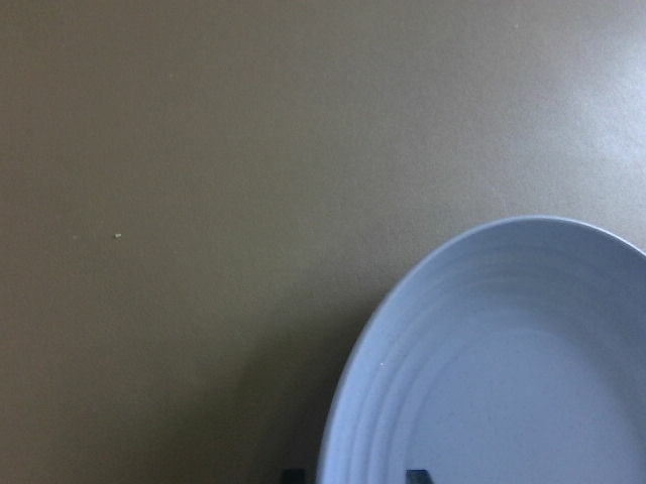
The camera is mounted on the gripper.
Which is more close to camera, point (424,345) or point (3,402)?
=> point (3,402)
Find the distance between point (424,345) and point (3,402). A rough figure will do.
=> 15 centimetres
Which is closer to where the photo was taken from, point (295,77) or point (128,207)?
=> point (128,207)
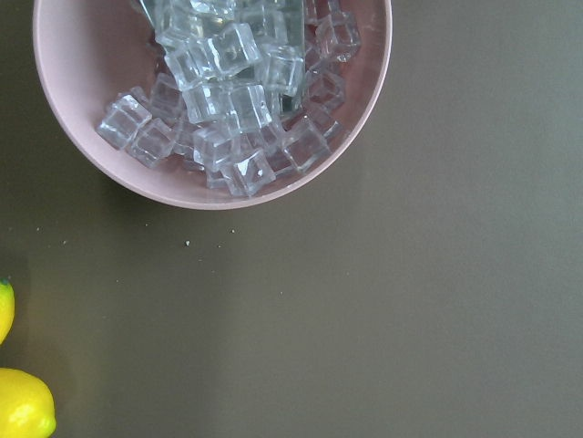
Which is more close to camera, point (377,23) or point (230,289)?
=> point (377,23)
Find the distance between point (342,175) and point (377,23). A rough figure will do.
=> 12 centimetres
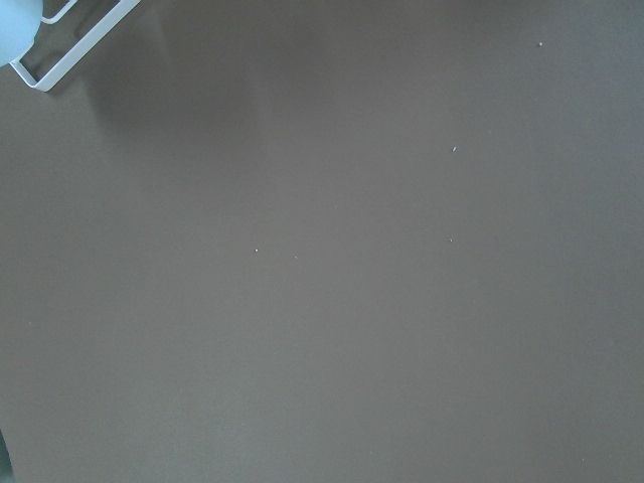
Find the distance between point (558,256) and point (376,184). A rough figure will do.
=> 14 centimetres
